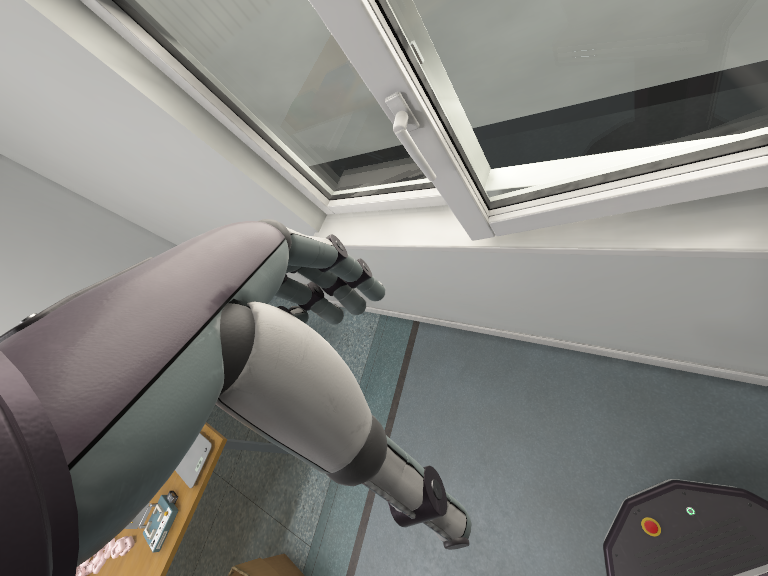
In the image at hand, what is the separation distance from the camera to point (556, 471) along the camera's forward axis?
1.412 metres

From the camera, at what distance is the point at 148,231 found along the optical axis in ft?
8.233

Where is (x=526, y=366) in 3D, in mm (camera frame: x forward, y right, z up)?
(1659, 715, -394)

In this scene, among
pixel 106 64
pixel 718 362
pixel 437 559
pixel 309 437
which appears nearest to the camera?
pixel 309 437

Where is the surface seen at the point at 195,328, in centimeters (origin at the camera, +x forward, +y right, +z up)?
(6.8, -3.9, -0.8)

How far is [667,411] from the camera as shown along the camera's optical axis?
4.264ft

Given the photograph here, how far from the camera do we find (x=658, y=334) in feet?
3.705

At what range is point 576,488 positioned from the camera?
1352mm

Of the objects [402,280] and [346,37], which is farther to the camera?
[402,280]

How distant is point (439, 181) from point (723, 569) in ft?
4.301

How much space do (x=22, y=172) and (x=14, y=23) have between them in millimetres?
1794

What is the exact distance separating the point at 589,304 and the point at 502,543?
1.095 m

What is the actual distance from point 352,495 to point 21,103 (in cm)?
226.0

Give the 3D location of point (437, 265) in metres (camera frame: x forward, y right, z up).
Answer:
(1.235, 0.200, 0.084)

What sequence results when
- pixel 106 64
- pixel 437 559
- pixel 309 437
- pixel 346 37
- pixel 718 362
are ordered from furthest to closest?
pixel 437 559 > pixel 718 362 > pixel 106 64 > pixel 346 37 > pixel 309 437

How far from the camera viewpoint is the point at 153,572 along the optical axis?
143.1cm

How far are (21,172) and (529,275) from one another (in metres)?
2.888

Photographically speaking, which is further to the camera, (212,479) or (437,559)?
(212,479)

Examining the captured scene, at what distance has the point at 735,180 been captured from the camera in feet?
1.826

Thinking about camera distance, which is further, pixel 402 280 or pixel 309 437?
pixel 402 280

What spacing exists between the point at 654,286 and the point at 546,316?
479mm

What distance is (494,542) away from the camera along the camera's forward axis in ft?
4.678

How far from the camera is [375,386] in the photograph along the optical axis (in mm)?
2108
